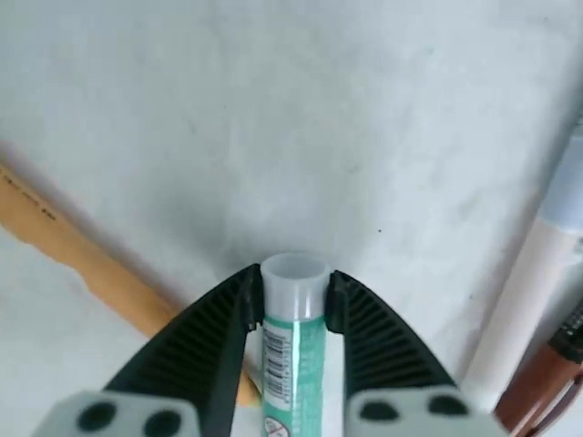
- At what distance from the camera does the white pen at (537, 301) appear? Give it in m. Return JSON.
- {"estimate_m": 0.143}
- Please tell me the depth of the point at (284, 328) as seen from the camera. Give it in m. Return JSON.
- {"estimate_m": 0.125}
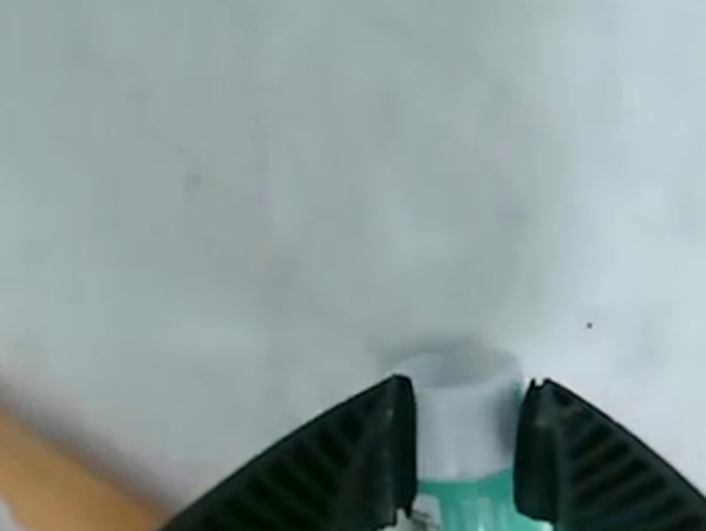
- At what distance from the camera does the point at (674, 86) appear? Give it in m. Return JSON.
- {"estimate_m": 0.125}
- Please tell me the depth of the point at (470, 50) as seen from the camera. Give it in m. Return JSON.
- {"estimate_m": 0.123}
